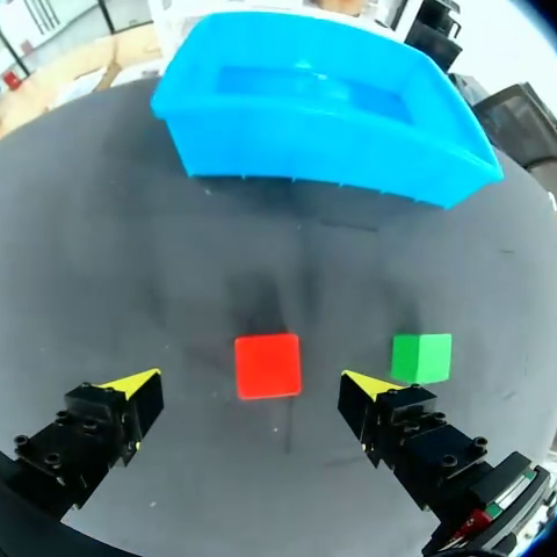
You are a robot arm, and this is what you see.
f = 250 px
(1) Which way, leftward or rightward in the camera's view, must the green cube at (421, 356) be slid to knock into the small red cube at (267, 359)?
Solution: leftward
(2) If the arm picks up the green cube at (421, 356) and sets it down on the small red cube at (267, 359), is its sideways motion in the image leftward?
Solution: yes
